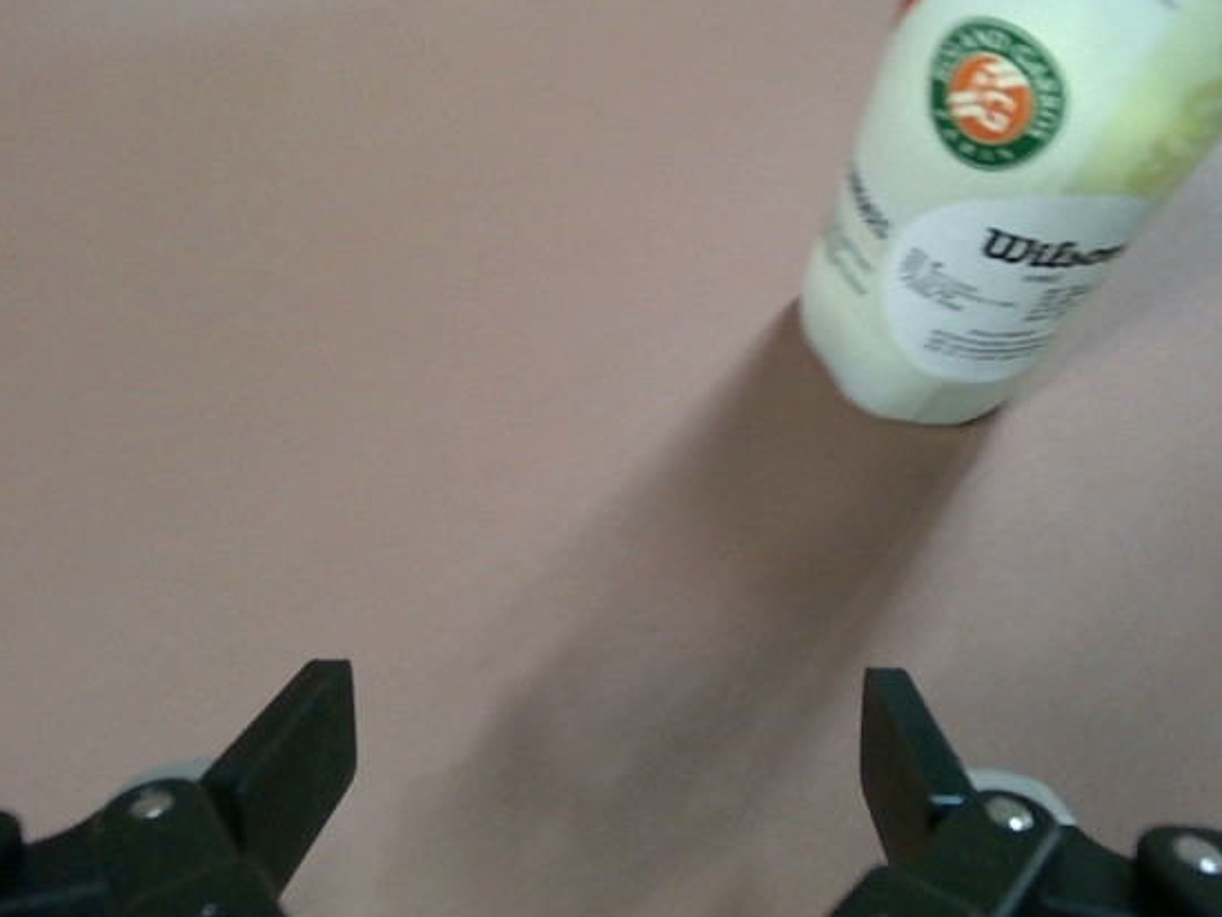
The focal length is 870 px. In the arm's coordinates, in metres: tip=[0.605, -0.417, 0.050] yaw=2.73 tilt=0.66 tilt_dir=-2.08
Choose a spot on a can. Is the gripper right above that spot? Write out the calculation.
Can: pixel (1013, 183)
Going straight down, the gripper lands at: (607, 765)
Offset right in the picture ~ 0.081 m
Offset up in the picture ~ 0.093 m
Picture right, in the arm's axes = (cos(yaw), sin(yaw)) = (cos(2.73), sin(2.73)) = (-0.916, 0.400)
Picture up, in the arm's axes = (-sin(yaw), cos(yaw)) = (-0.400, -0.916)
Move = offset right * picture right + offset up * picture up = 0.081 * (-0.916, 0.400) + 0.093 * (-0.400, -0.916) = (-0.111, -0.053) m
Goal = tip + move = (0.605, -0.417) + (-0.111, -0.053) = (0.494, -0.470) m
Length of the move = sqrt((-0.111)**2 + (-0.053)**2) = 0.123 m
Lined up (within 0.02 m)? 0.123 >= 0.02, so no
